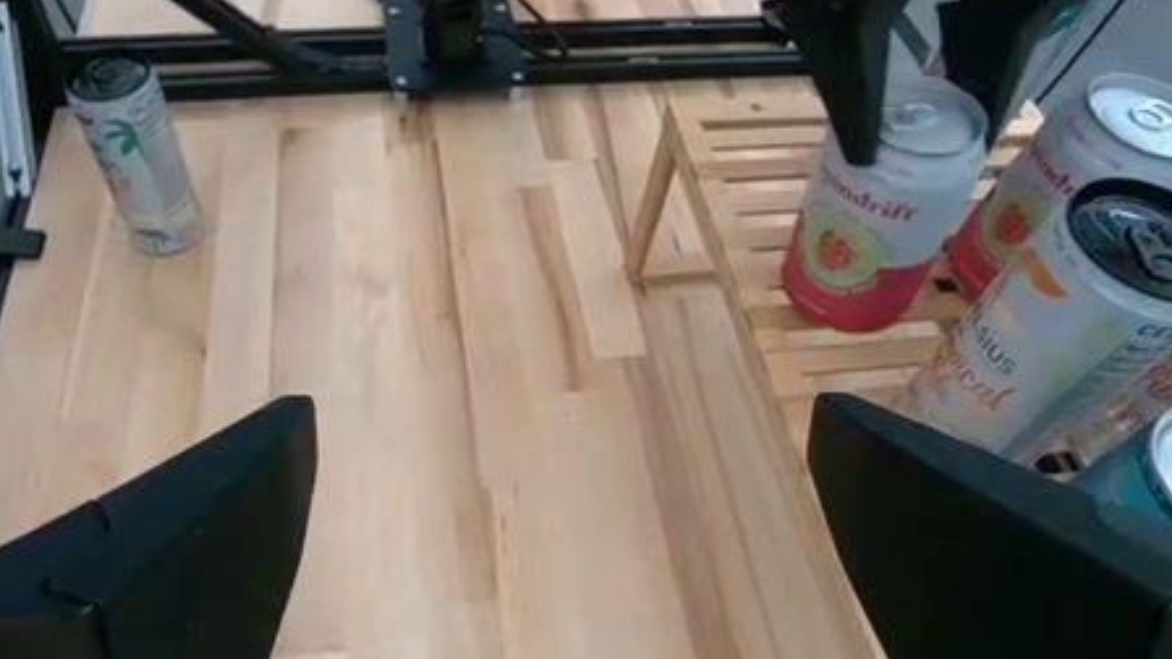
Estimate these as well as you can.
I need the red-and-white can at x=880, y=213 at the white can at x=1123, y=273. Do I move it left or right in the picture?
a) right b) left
a
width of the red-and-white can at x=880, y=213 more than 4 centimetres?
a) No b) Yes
b
